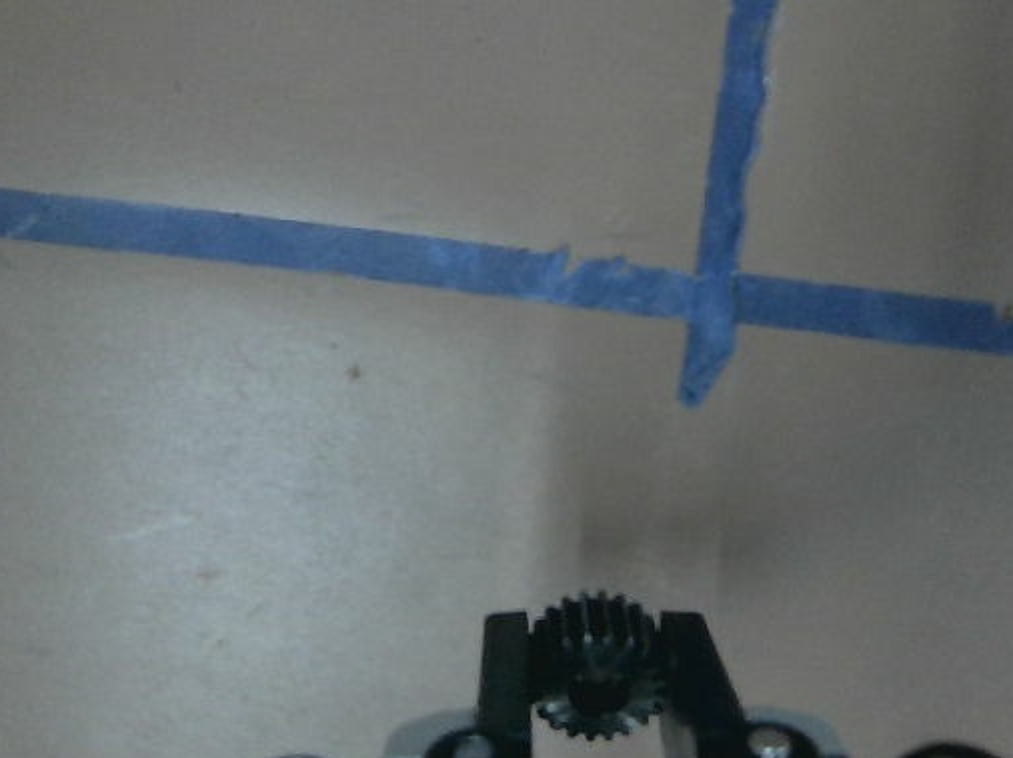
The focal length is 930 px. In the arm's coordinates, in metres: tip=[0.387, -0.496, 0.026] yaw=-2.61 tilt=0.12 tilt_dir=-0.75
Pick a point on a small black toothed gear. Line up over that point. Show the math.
Small black toothed gear: at (597, 681)
Going straight down, the gripper lands at: (593, 670)
Offset right in the picture: about 0.000 m
Offset up in the picture: about 0.002 m
Picture right, in the arm's axes = (cos(yaw), sin(yaw)) = (cos(-2.61), sin(-2.61)) = (-0.862, -0.507)
Picture up, in the arm's axes = (-sin(yaw), cos(yaw)) = (0.507, -0.862)
Move = offset right * picture right + offset up * picture up = 0.000 * (-0.862, -0.507) + 0.002 * (0.507, -0.862) = (0.001, -0.002) m
New position = tip + move = (0.387, -0.496) + (0.001, -0.002) = (0.388, -0.498) m
Distance to move = sqrt(0.001^2 + (-0.002)^2) = 0.002 m
Lined up before moving (within 0.02 m)? 0.002 < 0.02, so yes
